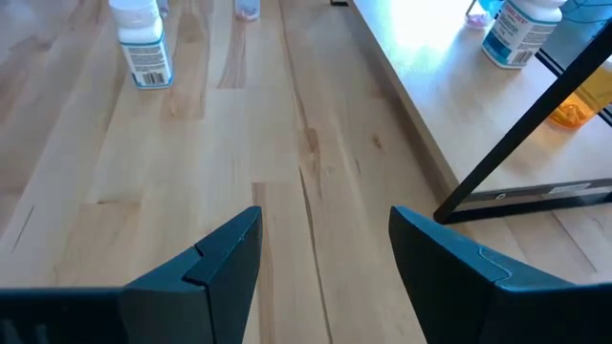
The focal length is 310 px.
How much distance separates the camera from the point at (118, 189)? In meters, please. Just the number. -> 0.251
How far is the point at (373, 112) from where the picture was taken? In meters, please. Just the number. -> 0.342
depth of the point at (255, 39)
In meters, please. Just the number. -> 0.407
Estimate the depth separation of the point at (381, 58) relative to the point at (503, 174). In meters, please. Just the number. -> 0.099
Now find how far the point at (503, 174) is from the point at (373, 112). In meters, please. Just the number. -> 0.145
